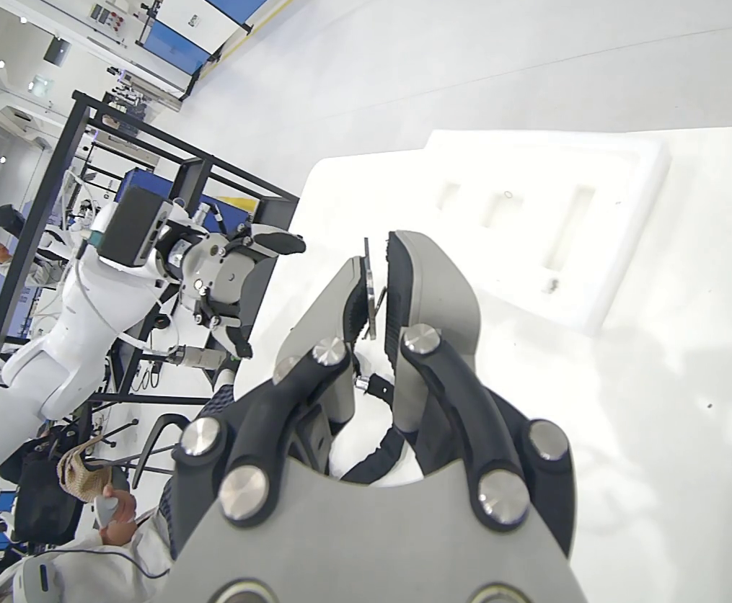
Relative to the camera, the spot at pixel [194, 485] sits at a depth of sixty-nine millimetres.
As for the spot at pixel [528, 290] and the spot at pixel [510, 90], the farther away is the spot at pixel [510, 90].
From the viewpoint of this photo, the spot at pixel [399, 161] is five hundred ninety-four millimetres away.
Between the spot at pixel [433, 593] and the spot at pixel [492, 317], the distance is three hundred ninety-nine millimetres.
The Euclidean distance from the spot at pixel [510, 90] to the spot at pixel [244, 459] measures one thousand four hundred fifty-two millimetres.
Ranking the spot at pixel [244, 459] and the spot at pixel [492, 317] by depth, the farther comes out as the spot at pixel [492, 317].
